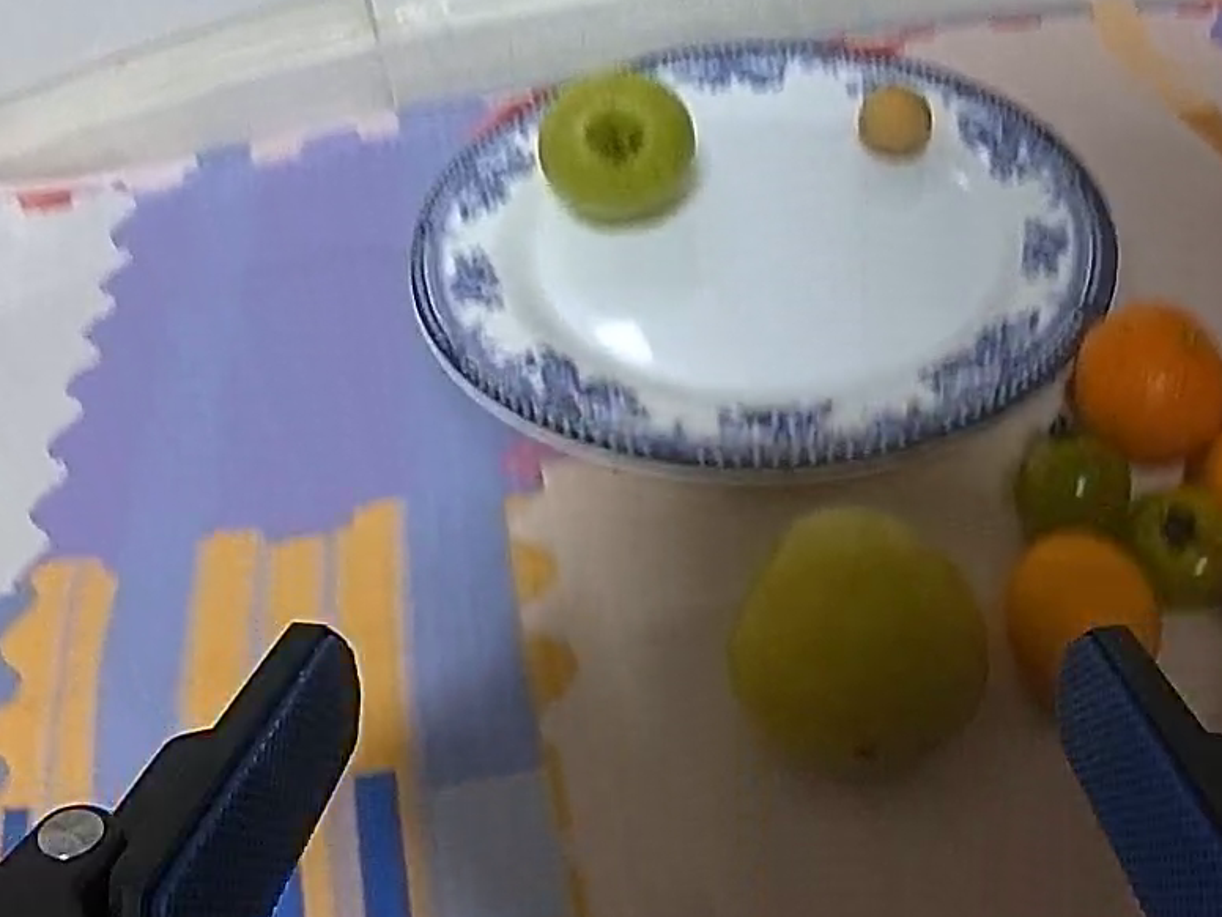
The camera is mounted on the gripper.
Measured horizontally, which is nearer the right border of the photo: the green apple or the small yellow fruit at x=896, y=123? Answer: the small yellow fruit
Would the centre of the photo get closer to the small yellow fruit at x=896, y=123 if the small yellow fruit at x=896, y=123 were nudged slightly rightward? Answer: no
